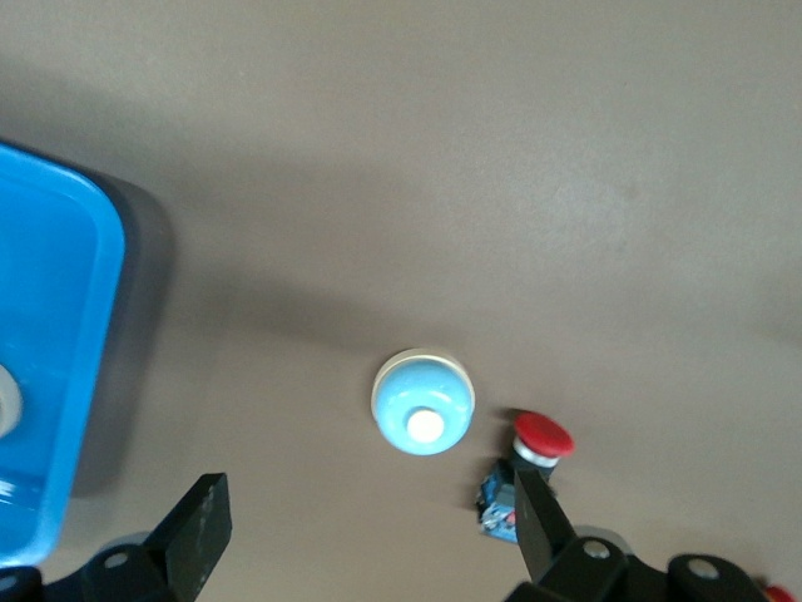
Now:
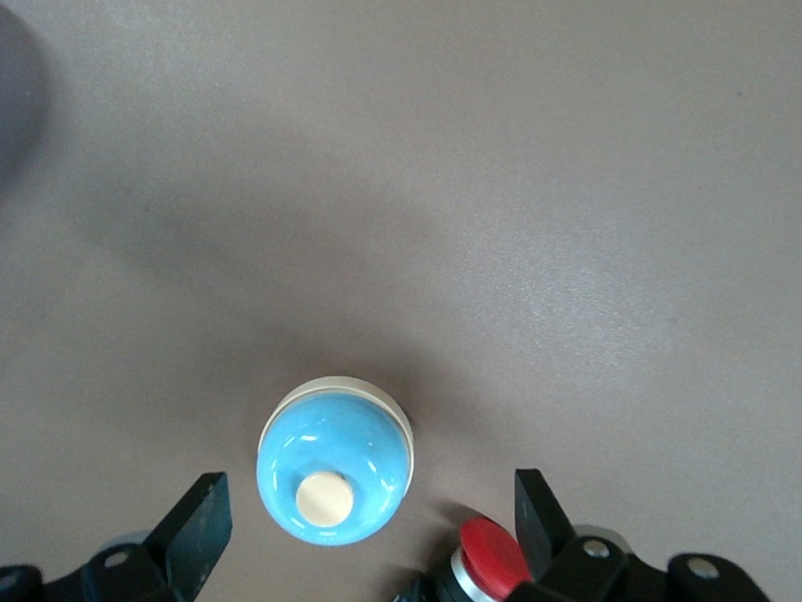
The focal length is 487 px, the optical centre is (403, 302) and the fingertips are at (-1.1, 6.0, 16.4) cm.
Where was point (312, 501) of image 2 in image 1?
[418, 429]
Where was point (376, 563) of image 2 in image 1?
[467, 458]
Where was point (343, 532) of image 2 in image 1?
[442, 442]
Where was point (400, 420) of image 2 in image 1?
[456, 366]
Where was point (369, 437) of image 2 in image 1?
[439, 383]
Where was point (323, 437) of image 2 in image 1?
[412, 391]
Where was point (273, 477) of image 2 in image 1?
[390, 422]
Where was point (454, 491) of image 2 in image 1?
[504, 400]
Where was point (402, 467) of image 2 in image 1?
[466, 394]
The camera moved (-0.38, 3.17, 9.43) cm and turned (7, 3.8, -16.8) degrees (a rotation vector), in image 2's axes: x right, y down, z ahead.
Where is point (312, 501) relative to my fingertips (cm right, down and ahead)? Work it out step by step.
Same point in image 1: (418, 429)
Lens distortion: small
Corrected for the turn = (418, 429) rotated by (-7, -3.8, 16.8) degrees = (338, 489)
Disparity in x = 338 - 312 = 26 px
Pixels from centre = 338 - 403 = -65 px
Depth = (focal length · move right - pixels from centre · move ahead) / disparity = (487 · (-0.38) - (-65) · 9.43) / 26 = (-185.06 - (-612.95)) / 26 = 427.89 / 26 = 16.5 cm
Right of the camera = (x - centre x) · depth / focal length = (312 - 403) · 16.5 / 487 = -3.1 cm
Down from the camera = (y - centre y) · depth / focal length = (501 - 302) · 16.5 / 487 = 6.7 cm
From the fingertips = (right, down, depth) - fingertips = (-3.1, 6.7, 16.5) - (-1.1, 6.0, 16.4) = (-2.0, 0.7, 0.1) cm
Between the fingers? maybe
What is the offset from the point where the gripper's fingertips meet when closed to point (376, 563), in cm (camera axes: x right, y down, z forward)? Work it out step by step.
Same point in image 1: (467, 458)
Lens distortion: small
Corrected for the turn = (467, 458) rotated by (-7, -3.8, 16.8) degrees = (378, 533)
Disparity in y = 533 - 563 = -30 px
Pixels from centre = 533 - 302 = 231 px
Depth = (focal length · move down - pixels from centre · move ahead) / disparity = (487 · 3.17 - 231 · 9.43) / (-30) = (1543.79 - 2178.33) / (-30) = -634.54 / (-30) = 21.2 cm
Right of the camera = (x - centre x) · depth / focal length = (376 - 403) · 21.2 / 487 = -1.2 cm
Down from the camera = (y - centre y) · depth / focal length = (563 - 302) · 21.2 / 487 = 11.4 cm
From the fingertips = (right, down, depth) - fingertips = (-1.2, 11.4, 21.2) - (-1.1, 6.0, 16.4) = (-0.1, 5.4, 4.8) cm
Between the fingers? no
